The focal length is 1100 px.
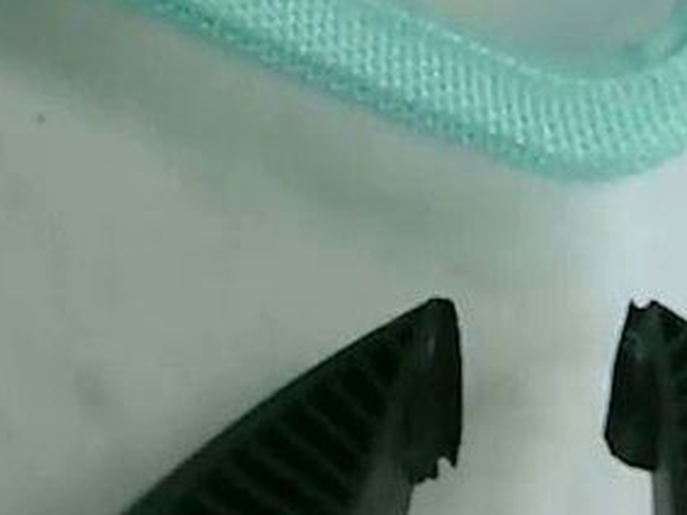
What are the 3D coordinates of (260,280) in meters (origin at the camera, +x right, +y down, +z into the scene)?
(-0.012, 0.003, 0.169)

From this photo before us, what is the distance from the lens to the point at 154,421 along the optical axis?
169 mm

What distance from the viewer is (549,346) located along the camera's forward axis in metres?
0.168

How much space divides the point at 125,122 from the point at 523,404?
7.3 centimetres

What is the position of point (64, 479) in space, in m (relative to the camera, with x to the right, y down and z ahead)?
(-0.040, 0.032, 0.169)

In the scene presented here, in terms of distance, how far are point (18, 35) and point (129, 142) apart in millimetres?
23

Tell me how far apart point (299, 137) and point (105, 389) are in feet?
0.153

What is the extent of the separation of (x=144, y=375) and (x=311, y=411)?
6.1 cm

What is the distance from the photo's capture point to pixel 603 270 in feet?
0.552

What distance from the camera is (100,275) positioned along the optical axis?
0.170 meters

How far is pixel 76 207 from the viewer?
17.0 centimetres

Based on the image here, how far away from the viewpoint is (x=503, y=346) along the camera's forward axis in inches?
6.60

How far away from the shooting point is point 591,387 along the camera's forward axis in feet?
0.548

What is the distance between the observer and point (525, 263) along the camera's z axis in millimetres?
168

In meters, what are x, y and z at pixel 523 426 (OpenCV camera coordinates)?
(0.027, 0.026, 0.167)

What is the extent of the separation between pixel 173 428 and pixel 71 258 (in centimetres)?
2.9

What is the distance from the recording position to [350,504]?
10.2cm
